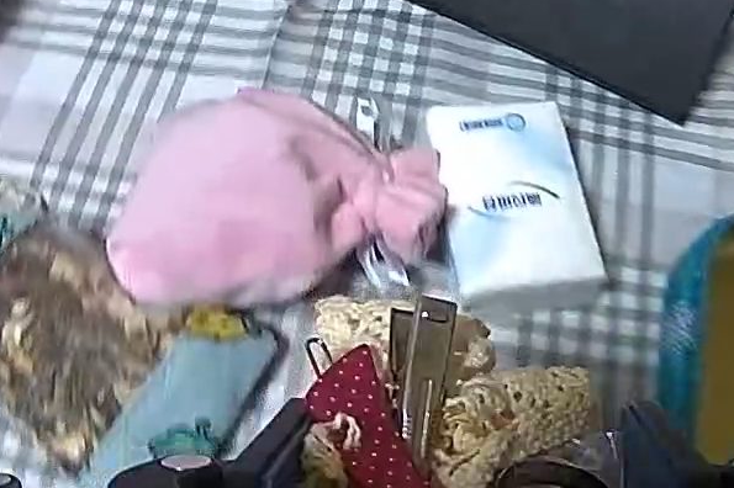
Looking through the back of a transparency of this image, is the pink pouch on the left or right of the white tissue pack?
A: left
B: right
B
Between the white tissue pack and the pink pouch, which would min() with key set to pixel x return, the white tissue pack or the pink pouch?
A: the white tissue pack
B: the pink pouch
B
